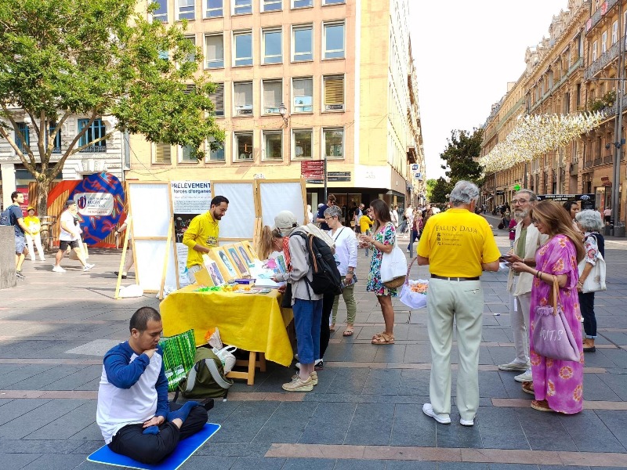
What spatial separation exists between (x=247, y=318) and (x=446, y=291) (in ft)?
6.80

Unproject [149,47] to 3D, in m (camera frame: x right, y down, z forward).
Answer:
(-5.68, -6.50, 17.98)

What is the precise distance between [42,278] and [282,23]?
22424 mm

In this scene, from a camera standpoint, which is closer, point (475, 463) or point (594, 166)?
point (475, 463)

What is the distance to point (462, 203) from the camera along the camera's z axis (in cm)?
411

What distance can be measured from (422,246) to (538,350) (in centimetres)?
132

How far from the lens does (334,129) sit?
3028cm

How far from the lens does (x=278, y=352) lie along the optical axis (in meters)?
5.04

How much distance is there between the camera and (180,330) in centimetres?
539

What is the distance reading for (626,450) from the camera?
3.65m

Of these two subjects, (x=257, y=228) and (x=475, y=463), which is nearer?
(x=475, y=463)

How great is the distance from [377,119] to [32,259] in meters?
19.9

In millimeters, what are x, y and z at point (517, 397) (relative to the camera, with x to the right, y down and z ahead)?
(1845, 1469, 4724)

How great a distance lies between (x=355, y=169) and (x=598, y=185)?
19775 mm

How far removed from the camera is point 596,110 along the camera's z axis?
32.7 meters

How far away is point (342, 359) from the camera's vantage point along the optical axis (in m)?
5.94

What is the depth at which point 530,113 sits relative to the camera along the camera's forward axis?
5882 centimetres

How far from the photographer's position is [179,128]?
1860 cm

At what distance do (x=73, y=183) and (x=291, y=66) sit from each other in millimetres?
15399

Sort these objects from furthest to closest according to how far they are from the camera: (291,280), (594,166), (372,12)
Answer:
(594,166) → (372,12) → (291,280)

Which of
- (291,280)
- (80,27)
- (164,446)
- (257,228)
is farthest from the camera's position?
(80,27)

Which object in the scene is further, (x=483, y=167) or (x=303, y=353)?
(x=483, y=167)

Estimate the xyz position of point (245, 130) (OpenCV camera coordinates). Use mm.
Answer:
(-4099, -6324, 31449)
